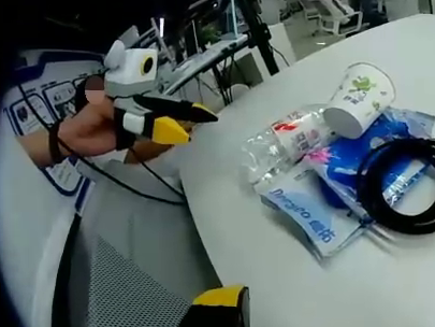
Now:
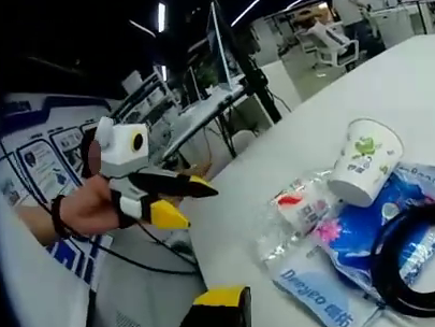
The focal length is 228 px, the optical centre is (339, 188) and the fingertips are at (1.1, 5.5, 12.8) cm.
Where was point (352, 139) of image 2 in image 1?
[350, 77]
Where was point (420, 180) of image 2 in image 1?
[408, 120]
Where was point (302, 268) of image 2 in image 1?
[289, 188]
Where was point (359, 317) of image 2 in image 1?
[341, 233]
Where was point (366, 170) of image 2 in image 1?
[360, 102]
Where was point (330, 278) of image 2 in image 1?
[315, 198]
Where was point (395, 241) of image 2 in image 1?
[380, 167]
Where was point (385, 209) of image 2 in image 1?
[372, 142]
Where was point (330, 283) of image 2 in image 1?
[315, 203]
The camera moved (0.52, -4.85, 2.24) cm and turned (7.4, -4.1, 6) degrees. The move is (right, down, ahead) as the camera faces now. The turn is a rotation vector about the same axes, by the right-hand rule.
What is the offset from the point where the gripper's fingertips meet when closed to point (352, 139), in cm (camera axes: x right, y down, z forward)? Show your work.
In image 1: (350, 77)
Lens distortion: too large to triangulate
Depth by eye ~ 24.1 cm
Right of the camera ~ 1.5 cm
Down from the camera ~ -5.3 cm
From the fingertips = (right, down, depth) - fingertips = (1.5, -5.3, 24.1) - (1.1, 5.5, 12.8) = (0.4, -10.8, 11.3) cm
Between the fingers? no
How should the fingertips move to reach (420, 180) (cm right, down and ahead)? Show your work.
In image 1: (408, 120)
Lens distortion: too large to triangulate
Depth by eye ~ 24.4 cm
Right of the camera ~ 9.1 cm
Down from the camera ~ -0.9 cm
From the fingertips = (right, down, depth) - fingertips = (9.1, -0.9, 24.4) - (1.1, 5.5, 12.8) = (8.0, -6.4, 11.6) cm
Between the fingers? no
